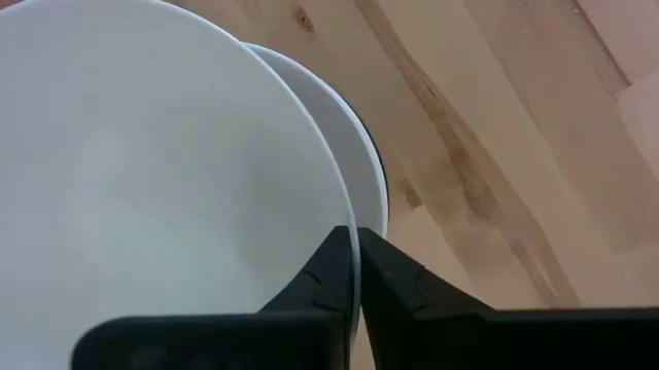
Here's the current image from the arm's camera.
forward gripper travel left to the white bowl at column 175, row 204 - 26 millimeters
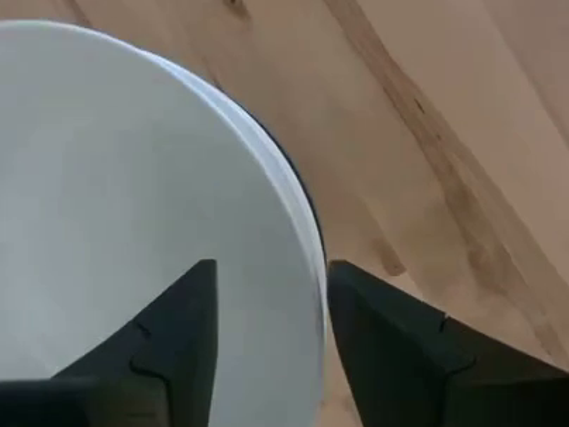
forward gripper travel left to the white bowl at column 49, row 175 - 39 millimeters
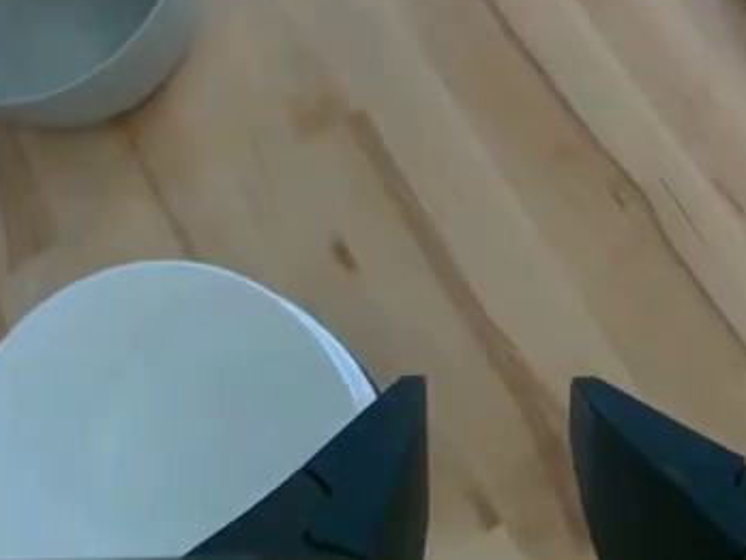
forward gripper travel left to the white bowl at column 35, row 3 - 347 millimeters
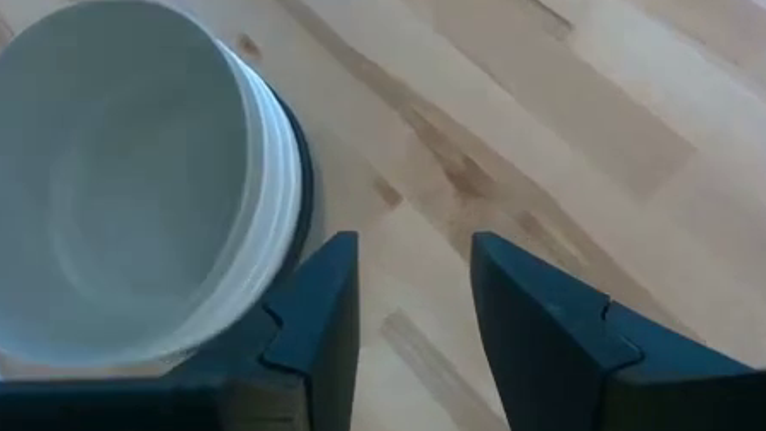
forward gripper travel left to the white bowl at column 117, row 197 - 183 millimeters
